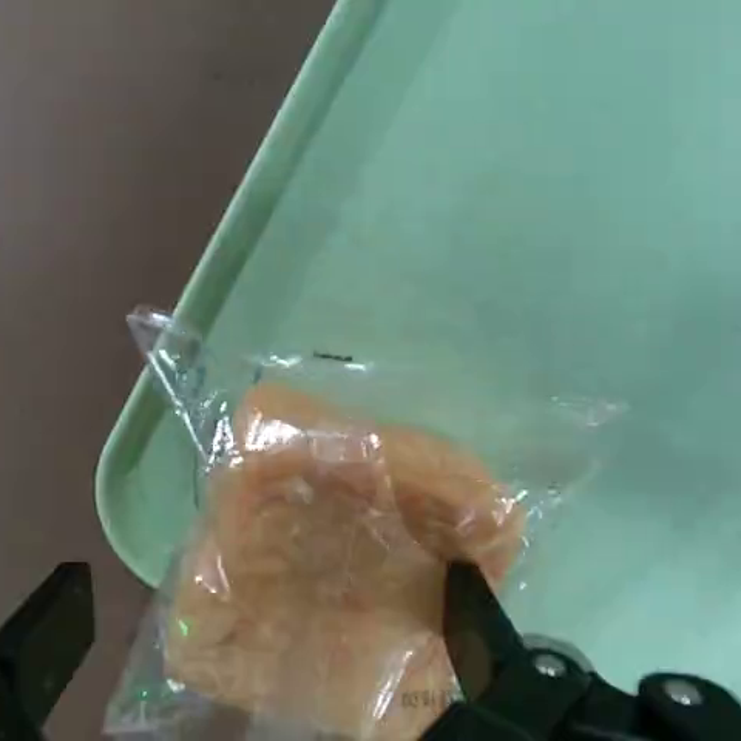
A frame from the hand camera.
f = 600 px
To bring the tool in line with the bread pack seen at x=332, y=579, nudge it right.
